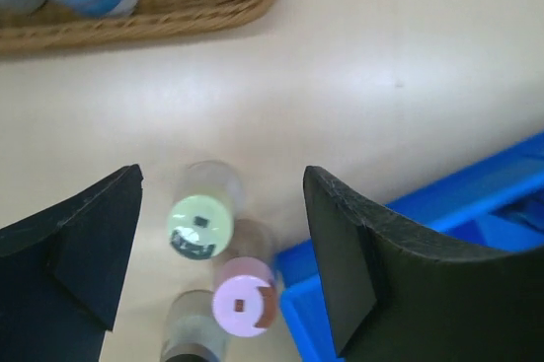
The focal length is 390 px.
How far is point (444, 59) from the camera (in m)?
0.363
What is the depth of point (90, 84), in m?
0.369
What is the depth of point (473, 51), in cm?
36.3
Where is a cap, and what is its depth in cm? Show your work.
Pixel: (245, 297)
Opposite edges: (213, 297), (276, 297)
Apparent size = 276 - 213 = 63 px
Actual size ~ 4.5 cm
Depth = focal length * actual size / apparent size = 390 * 4.5 / 63 = 27.9 cm
